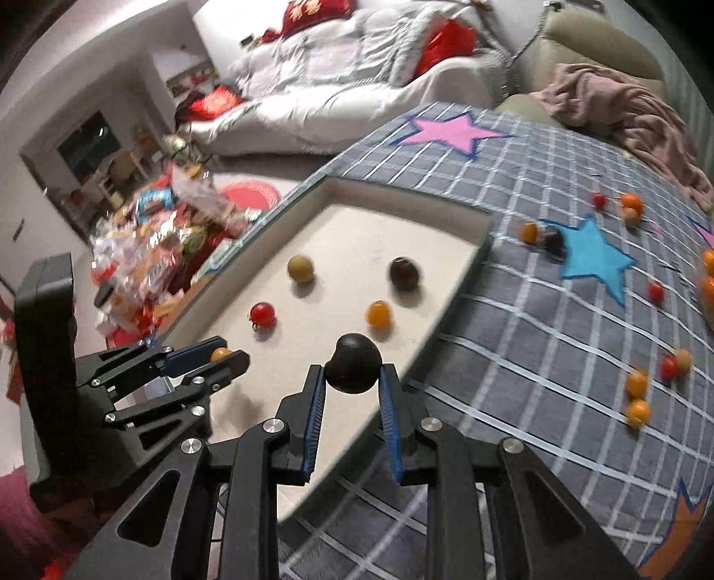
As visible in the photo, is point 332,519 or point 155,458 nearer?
point 155,458

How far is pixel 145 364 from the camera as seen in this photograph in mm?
149

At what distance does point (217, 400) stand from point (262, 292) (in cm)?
11.6

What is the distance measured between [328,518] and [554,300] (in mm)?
244

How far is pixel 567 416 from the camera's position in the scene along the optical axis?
5.40 inches

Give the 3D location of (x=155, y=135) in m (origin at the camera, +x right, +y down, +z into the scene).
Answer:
(-3.345, -2.913, 3.135)

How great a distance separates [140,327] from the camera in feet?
1.66

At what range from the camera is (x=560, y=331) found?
172 mm

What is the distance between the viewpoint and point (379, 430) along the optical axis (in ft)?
0.57

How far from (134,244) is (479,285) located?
81.4cm

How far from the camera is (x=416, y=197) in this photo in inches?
10.20

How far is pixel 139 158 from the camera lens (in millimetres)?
3227

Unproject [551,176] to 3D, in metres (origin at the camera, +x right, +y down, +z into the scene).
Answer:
(0.278, -0.178, 0.274)

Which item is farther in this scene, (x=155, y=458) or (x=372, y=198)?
(x=372, y=198)

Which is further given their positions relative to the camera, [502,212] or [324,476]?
[502,212]

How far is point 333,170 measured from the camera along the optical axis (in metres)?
0.38

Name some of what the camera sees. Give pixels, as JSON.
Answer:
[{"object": "pink blanket", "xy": [625, 112]}]

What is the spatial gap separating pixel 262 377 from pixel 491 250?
9.25 inches
